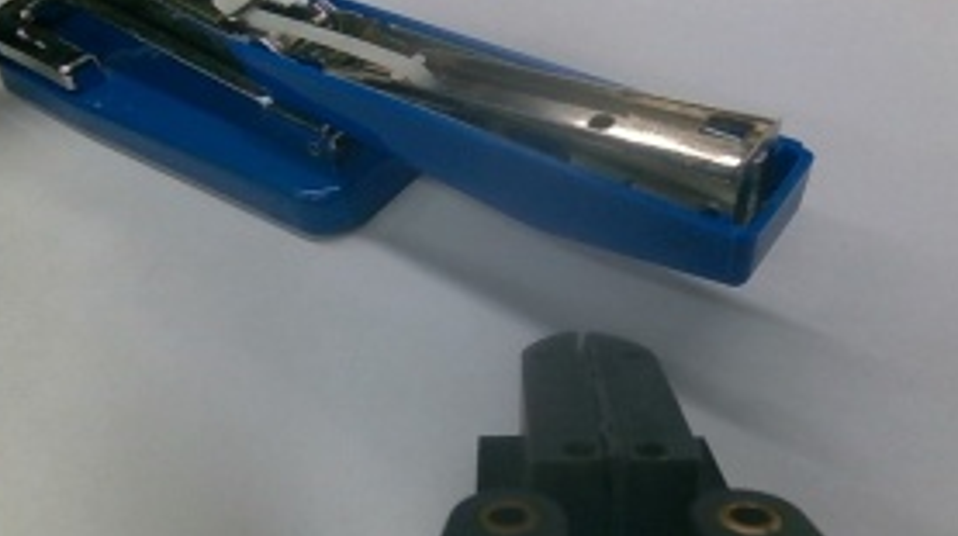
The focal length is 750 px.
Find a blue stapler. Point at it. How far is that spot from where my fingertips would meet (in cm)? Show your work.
Where the fingertips would meet: pixel (573, 392), depth ≈ 11.2 cm
Blue stapler: pixel (299, 102), depth ≈ 15.4 cm
Forward = object depth - fingertip depth = 15.4 - 11.2 = 4.2 cm
Right of the fingertips ≈ -5.3 cm
Down from the fingertips ≈ -5.7 cm
Straight-line distance = sqrt(forward^2 + right^2 + down^2) = sqrt(4.2^2 + (-5.3)^2 + (-5.7)^2) = 8.8 cm
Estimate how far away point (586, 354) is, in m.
0.096
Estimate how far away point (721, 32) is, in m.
0.198
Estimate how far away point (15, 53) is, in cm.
19.1
